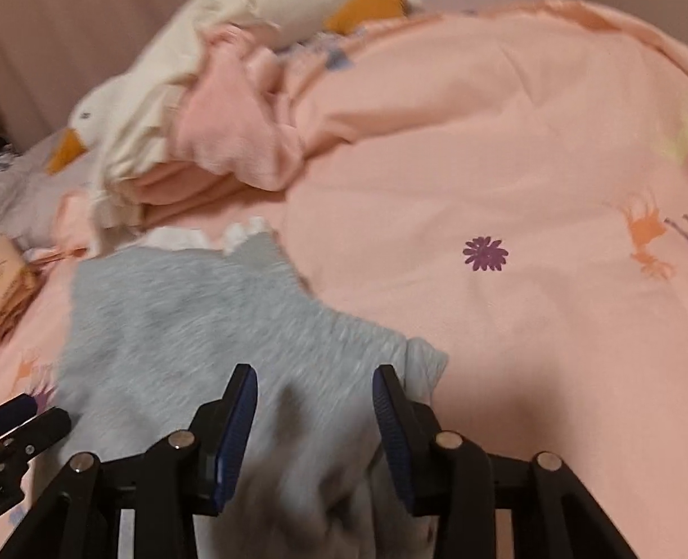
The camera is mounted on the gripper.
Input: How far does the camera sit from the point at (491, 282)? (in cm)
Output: 17.1 centimetres
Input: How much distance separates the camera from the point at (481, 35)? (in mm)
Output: 281 millimetres
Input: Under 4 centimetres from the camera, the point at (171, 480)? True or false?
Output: false
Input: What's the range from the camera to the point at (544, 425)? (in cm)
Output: 12.1 centimetres
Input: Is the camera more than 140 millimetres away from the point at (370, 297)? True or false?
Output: true
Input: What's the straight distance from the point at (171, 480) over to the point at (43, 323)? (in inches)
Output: 15.8 inches
